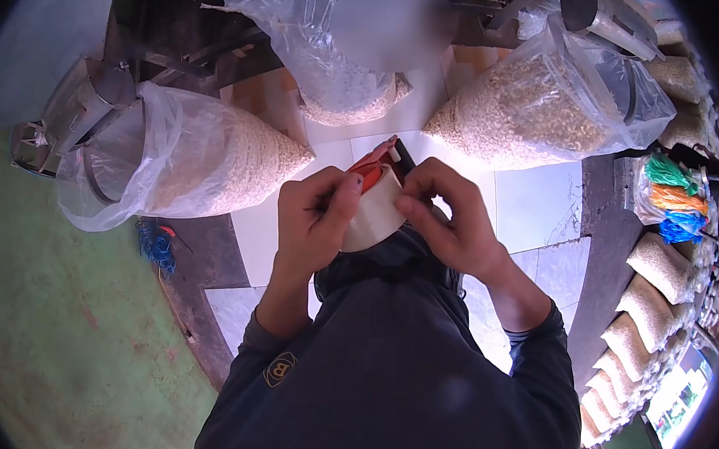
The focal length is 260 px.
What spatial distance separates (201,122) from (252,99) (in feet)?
3.16

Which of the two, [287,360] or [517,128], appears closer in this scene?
[287,360]

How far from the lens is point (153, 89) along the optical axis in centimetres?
35.8

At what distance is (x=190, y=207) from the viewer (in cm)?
61.8

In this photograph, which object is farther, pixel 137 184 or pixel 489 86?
pixel 489 86

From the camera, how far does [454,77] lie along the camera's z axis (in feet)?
4.23

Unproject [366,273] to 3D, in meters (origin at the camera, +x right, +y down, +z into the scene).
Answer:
(0.013, 0.085, 0.450)

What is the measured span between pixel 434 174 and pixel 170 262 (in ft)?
7.32

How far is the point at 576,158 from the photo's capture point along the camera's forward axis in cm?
55.0

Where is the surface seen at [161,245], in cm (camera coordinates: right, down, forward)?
(-162.1, 17.1, 166.8)

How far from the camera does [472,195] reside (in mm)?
213

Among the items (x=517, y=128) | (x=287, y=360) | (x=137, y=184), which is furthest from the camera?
(x=517, y=128)

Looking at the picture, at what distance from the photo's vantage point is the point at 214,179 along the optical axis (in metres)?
0.68

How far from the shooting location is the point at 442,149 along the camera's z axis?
1.32 m

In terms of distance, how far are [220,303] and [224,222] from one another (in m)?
0.71

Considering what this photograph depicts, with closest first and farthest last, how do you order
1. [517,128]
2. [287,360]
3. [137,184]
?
[287,360] < [137,184] < [517,128]

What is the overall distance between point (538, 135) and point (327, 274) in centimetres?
69.9

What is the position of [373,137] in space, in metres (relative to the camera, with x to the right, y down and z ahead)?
(0.079, -0.474, 1.364)

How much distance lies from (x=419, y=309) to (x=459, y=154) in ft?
3.91

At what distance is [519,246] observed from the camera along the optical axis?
153.9cm

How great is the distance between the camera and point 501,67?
0.60 metres

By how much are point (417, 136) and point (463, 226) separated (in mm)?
1244
